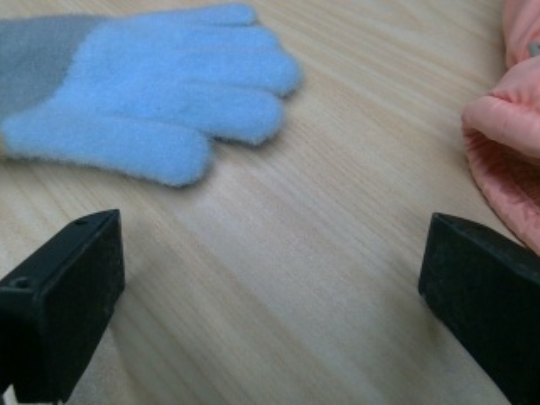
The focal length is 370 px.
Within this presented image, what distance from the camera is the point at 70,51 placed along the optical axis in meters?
0.120

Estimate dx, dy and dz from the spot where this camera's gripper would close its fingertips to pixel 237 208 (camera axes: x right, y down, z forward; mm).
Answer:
(-8, -7, 0)

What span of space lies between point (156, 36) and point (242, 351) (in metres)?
0.111

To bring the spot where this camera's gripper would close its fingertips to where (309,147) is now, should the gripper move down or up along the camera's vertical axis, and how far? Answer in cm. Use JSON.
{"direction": "up", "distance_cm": 2.7}

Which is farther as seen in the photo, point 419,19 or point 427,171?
point 419,19

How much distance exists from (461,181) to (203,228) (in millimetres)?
84

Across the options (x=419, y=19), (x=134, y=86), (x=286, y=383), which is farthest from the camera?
(x=419, y=19)

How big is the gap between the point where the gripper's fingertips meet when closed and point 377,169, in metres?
0.043

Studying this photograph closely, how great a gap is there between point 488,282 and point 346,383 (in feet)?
0.138

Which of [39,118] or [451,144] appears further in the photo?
[451,144]

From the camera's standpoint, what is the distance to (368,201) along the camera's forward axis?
0.117 meters

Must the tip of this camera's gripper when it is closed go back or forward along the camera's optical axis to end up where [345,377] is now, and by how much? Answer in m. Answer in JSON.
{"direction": "back", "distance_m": 0.020}

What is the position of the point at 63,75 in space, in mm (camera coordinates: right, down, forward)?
(-70, -43, 118)

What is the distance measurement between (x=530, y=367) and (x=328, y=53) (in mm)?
122

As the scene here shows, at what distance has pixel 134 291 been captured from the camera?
98mm

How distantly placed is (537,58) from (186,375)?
0.132m

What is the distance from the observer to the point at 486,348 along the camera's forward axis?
73mm

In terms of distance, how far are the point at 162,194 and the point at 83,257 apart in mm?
49

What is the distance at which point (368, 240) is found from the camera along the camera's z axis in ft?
0.365

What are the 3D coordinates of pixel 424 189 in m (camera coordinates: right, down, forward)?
(0.048, -0.004, 0.121)

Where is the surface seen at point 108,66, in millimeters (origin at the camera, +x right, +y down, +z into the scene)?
(-56, -47, 121)

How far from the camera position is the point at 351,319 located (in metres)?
0.100

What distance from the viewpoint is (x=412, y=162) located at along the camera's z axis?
125 millimetres

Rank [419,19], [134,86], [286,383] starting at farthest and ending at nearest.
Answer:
[419,19] → [134,86] → [286,383]

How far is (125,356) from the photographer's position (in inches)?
3.56

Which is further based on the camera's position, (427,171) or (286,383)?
(427,171)

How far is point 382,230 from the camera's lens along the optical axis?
113 mm
